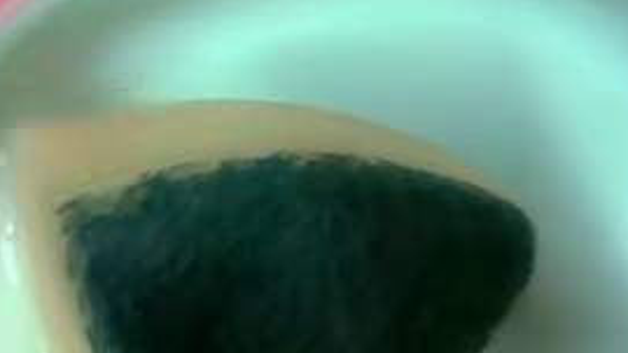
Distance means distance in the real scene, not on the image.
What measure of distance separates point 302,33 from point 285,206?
26 millimetres

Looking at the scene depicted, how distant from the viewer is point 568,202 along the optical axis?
0.401 ft

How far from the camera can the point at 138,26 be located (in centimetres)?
9.7

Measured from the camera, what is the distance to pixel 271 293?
0.089 meters

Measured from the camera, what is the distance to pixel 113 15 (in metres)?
0.095

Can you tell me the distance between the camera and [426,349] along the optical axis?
9.5 centimetres

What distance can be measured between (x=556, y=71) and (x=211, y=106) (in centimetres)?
5.3

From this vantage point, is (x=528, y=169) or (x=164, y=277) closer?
(x=164, y=277)

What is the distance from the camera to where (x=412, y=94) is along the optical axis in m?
0.112

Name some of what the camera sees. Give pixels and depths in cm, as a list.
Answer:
- sponge (290, 295): 8.9 cm

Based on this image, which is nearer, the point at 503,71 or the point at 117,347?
the point at 117,347

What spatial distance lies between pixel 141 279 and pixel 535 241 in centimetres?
6.3

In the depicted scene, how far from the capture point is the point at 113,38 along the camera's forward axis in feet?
0.314

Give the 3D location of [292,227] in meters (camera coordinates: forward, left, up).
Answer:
(0.092, 0.003, -0.006)

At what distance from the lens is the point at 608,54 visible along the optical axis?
11.9 centimetres

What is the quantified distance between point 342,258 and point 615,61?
58 millimetres

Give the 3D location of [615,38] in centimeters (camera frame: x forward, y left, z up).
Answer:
(11.9, -4.6, 2.1)
